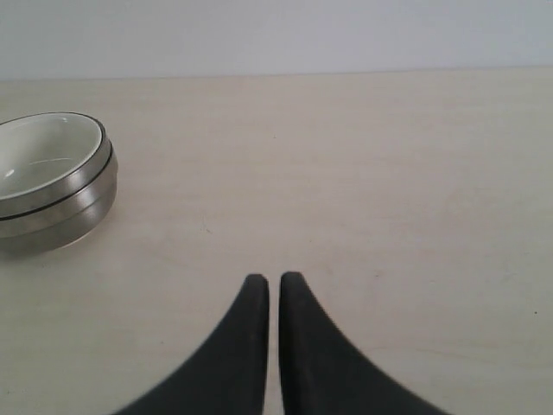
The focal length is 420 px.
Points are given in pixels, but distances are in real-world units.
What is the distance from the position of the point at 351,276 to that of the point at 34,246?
0.26m

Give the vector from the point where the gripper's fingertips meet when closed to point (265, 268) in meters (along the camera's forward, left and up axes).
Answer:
(0.231, 0.007, -0.033)

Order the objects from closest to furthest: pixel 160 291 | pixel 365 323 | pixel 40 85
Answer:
1. pixel 365 323
2. pixel 160 291
3. pixel 40 85

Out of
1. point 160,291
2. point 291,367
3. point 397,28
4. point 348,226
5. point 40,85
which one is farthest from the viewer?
point 40,85

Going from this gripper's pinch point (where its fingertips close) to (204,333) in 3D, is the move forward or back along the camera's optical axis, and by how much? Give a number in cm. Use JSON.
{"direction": "forward", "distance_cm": 18.6}

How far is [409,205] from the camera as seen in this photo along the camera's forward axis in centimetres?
40.2

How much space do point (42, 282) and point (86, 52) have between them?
44.7 centimetres

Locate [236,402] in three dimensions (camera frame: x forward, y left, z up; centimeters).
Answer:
(6.2, 0.6, -3.0)

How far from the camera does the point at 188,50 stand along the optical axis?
0.66 meters

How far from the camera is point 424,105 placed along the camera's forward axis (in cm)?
55.9

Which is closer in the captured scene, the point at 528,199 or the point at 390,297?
the point at 390,297

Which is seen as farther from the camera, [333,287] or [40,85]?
[40,85]

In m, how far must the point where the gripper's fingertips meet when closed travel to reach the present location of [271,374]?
0.19

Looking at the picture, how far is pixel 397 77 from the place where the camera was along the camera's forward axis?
63.4cm

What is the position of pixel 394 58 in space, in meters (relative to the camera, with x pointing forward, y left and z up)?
(0.642, -0.179, 0.198)

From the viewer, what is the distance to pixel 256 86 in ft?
2.11

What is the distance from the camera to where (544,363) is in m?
0.27

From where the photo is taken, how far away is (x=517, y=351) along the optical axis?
28.2cm

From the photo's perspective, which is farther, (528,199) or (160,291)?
(528,199)

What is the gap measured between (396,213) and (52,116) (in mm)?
336

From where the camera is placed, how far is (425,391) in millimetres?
264

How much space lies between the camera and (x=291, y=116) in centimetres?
56.0

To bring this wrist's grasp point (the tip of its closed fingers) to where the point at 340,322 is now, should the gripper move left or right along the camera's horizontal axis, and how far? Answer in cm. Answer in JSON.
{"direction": "right", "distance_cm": 4.7}

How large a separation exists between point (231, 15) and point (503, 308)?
514 mm

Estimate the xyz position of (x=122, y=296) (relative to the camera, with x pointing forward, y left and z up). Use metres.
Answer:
(0.338, 0.121, -0.084)

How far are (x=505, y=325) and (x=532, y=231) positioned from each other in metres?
0.11

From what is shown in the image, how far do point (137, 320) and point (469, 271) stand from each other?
257 mm
